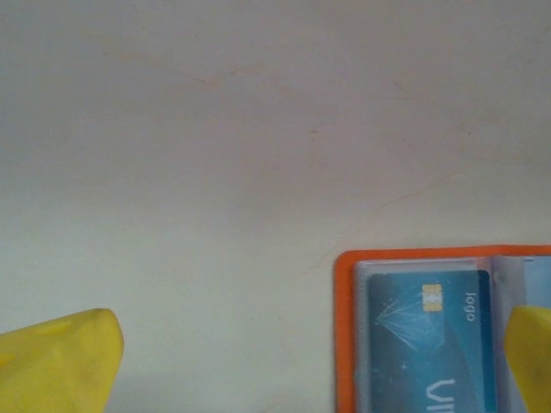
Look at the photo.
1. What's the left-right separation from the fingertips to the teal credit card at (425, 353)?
0.047 m right
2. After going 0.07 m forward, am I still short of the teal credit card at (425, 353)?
no
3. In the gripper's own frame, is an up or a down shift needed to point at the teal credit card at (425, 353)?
down
